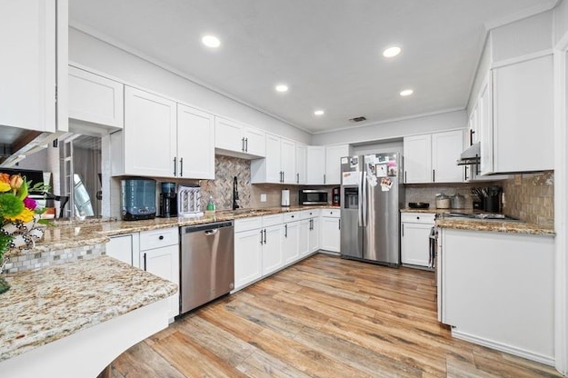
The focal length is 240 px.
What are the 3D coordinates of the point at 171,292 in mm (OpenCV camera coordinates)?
(-384, 353, 820)

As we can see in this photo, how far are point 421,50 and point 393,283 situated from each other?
8.65 ft

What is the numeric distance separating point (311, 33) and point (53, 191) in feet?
8.61

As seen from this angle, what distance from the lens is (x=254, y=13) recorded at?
5.90 feet

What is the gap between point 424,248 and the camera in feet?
11.6

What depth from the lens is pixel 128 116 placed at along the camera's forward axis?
7.14ft

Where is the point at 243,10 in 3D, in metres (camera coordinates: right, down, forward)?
(-0.30, -1.31, 1.78)

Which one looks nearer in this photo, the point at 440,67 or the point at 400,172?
the point at 440,67

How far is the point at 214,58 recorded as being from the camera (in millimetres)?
2405

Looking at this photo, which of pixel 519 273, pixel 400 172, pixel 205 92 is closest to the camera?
pixel 519 273

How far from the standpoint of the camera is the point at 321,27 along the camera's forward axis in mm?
1950

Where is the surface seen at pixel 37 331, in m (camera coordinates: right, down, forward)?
(-0.59, 0.34, 0.58)

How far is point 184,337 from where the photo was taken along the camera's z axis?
1.96 m

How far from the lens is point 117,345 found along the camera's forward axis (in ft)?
2.38

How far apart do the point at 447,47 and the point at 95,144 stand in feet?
11.3

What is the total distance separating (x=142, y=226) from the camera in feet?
6.38

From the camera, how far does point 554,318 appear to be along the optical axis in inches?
62.5

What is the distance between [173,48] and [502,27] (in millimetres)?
2758

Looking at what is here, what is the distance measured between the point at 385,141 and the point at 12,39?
479cm

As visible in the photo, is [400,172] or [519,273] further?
[400,172]

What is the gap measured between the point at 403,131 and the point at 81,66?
4.37m

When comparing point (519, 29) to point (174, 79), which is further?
point (174, 79)

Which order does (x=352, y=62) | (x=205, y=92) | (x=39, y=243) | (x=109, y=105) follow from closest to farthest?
(x=39, y=243)
(x=109, y=105)
(x=352, y=62)
(x=205, y=92)
